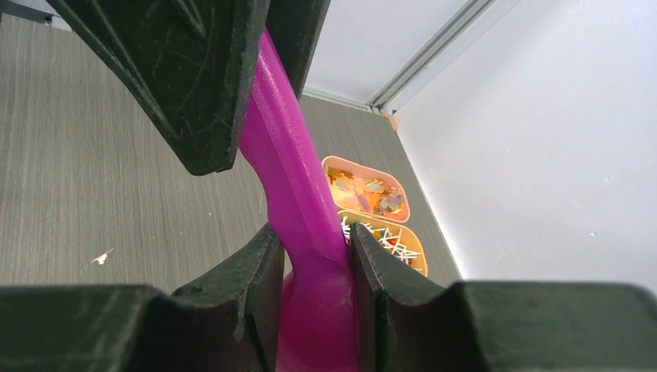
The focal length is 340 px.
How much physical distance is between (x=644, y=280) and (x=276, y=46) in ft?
2.05

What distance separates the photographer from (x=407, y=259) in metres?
0.56

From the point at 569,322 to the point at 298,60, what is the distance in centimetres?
11.9

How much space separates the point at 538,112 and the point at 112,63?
68.9cm

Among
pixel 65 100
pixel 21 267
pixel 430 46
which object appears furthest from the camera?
pixel 430 46

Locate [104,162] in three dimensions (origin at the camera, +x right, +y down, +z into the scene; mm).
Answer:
(-252, -32, 381)

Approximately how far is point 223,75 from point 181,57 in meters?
0.01

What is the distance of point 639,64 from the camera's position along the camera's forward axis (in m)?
0.50

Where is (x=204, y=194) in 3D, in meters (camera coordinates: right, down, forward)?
(-0.155, 0.006, 0.434)

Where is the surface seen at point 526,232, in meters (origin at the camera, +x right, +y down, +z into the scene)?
(0.367, 0.078, 0.603)

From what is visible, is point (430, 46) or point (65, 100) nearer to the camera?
point (65, 100)

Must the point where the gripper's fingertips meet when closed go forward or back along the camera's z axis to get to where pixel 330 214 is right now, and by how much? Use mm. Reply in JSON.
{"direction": "back", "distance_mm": 30}

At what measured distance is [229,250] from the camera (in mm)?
415

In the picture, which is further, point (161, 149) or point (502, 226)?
point (502, 226)

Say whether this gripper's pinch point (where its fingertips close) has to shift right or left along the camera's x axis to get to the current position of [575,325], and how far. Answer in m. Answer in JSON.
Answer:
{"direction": "right", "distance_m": 0.028}

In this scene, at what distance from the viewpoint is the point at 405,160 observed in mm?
782

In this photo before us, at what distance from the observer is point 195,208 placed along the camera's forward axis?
41.7 cm

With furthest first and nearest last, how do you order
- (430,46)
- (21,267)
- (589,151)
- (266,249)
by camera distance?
1. (430,46)
2. (589,151)
3. (21,267)
4. (266,249)

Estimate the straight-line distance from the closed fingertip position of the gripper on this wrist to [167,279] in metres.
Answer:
0.28

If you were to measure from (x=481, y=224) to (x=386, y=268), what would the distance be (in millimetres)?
652

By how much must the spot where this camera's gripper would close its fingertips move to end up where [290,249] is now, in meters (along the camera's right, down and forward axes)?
(-0.009, 0.003, -0.027)

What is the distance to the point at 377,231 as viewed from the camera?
55.3 cm

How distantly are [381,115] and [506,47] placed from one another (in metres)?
0.30

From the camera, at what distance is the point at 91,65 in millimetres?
435

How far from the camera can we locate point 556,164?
22.58 inches

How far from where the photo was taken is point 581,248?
53.8 centimetres

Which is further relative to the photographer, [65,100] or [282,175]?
[65,100]
